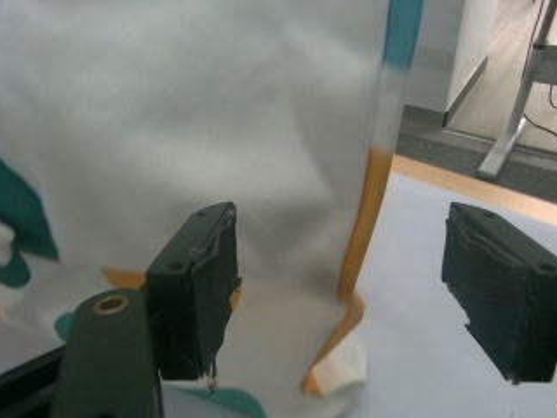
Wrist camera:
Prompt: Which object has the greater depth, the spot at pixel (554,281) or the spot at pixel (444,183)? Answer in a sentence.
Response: For the spot at pixel (554,281) versus the spot at pixel (444,183), the deeper object is the spot at pixel (444,183).

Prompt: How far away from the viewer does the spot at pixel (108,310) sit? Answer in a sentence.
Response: The distance from the camera to the spot at pixel (108,310) is 2.7 in.

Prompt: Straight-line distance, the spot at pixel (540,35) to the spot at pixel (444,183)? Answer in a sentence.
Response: The distance separating the spot at pixel (540,35) and the spot at pixel (444,183) is roughly 51.4 in.

